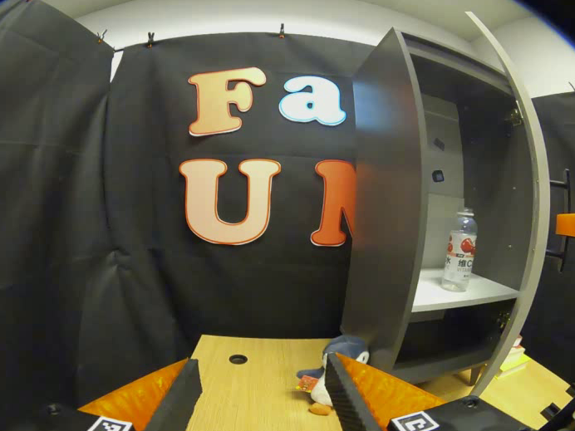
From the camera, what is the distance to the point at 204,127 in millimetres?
834

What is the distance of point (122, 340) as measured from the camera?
0.670 m

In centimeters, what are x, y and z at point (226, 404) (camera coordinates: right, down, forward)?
(-12.8, 49.3, 45.6)

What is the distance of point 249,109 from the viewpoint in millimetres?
851

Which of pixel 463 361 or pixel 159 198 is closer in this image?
pixel 463 361

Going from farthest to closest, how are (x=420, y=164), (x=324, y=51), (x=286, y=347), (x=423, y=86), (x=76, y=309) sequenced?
1. (x=324, y=51)
2. (x=286, y=347)
3. (x=423, y=86)
4. (x=76, y=309)
5. (x=420, y=164)

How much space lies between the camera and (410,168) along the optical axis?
1.407 feet

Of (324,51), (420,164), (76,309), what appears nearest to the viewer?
(420,164)

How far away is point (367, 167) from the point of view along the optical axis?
2.069 ft

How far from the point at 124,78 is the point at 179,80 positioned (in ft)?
0.792

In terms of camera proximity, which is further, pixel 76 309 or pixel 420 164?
pixel 76 309

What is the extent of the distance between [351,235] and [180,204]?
58.2 centimetres

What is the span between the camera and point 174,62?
821 mm

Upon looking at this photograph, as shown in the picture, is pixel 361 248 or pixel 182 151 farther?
pixel 182 151

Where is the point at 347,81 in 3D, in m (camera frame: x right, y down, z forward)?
(0.244, -0.586, 0.887)

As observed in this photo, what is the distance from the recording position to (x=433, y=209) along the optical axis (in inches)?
27.87

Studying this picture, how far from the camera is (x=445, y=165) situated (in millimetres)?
715

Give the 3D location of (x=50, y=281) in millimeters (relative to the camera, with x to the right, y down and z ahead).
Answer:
(-618, 182, 467)

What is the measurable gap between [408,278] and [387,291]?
88 mm

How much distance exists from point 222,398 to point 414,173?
682mm

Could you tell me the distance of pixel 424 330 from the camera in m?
0.623

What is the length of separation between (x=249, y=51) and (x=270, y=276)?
0.973 m

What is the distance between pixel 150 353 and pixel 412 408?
3.367 feet
